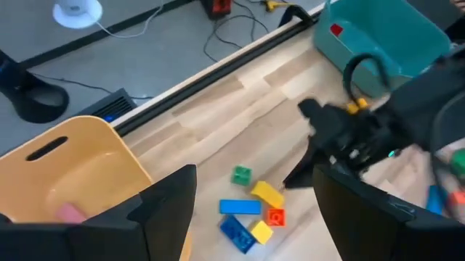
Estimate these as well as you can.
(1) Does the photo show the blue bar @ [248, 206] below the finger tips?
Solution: Yes.
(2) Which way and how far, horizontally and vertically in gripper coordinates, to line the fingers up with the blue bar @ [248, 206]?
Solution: Right: 0.6 inches; down: 8.9 inches.
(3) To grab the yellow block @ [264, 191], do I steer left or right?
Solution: Right.
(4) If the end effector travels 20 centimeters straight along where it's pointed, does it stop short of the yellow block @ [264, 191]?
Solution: Yes.
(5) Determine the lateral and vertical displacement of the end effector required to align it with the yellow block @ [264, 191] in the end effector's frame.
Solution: Right: 1.8 inches; down: 8.0 inches.
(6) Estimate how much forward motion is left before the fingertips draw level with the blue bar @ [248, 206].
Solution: 10.6 inches.
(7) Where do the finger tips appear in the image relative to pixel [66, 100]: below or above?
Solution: Below.
